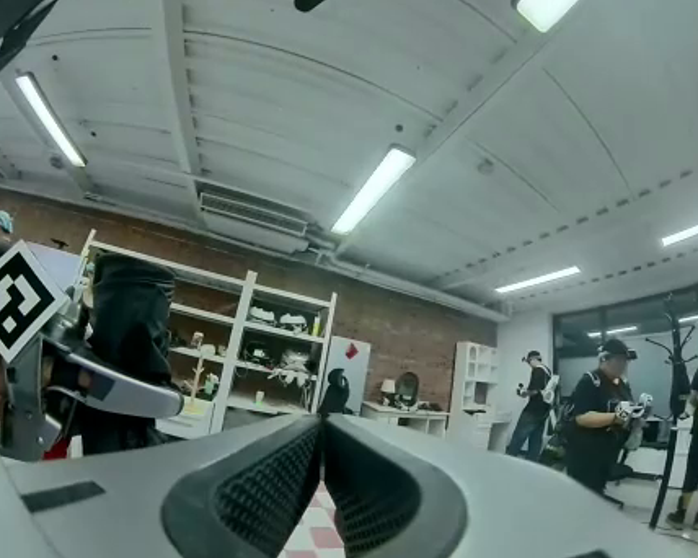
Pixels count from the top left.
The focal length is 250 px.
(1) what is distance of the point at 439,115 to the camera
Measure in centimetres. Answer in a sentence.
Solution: Along the camera's viewing axis, the point at 439,115 is 160.5 centimetres out.
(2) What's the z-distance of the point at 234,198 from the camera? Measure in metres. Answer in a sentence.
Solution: From the viewpoint of this photo, the point at 234,198 is 2.650 metres away.
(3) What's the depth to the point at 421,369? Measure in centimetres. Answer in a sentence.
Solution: The distance between the lens and the point at 421,369 is 389.6 centimetres.
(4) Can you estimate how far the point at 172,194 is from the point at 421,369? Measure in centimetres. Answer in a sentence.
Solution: Between the point at 421,369 and the point at 172,194, the distance is 459.4 centimetres.
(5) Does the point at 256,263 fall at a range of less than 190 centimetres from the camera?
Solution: No.
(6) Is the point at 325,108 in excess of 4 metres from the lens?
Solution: No.
